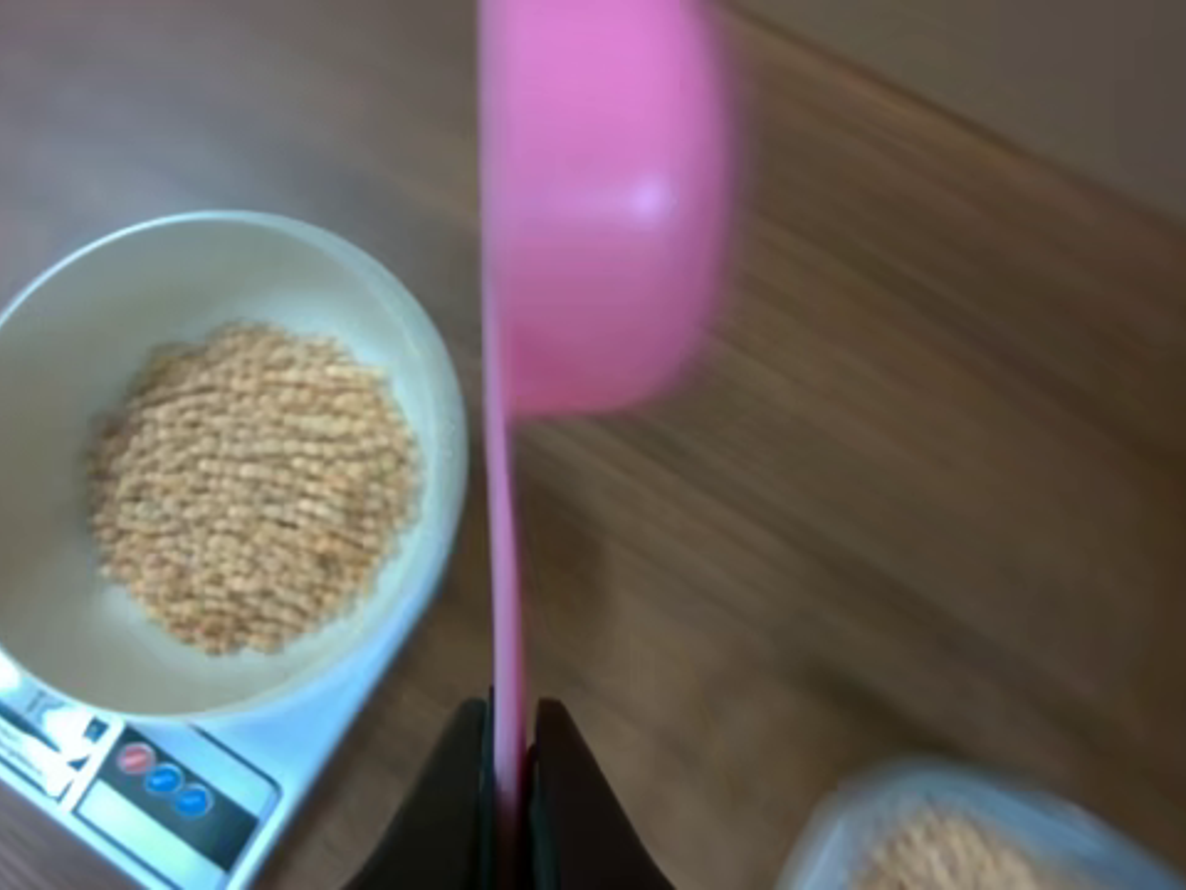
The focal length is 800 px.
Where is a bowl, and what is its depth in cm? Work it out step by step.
Pixel: (189, 273)
Opposite edges: (198, 213), (198, 715)
Size in pixels = 715 - 213 = 502 px
True size ~ 16.6 cm
Distance = focal length * true size / size in pixels = 800 * 16.6 / 502 = 26.5 cm
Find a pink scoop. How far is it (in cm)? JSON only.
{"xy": [606, 110], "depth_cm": 10.4}
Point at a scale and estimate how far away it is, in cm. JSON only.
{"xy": [179, 794], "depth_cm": 30.8}
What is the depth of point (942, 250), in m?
0.381
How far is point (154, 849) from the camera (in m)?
0.307
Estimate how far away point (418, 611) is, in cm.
34.2
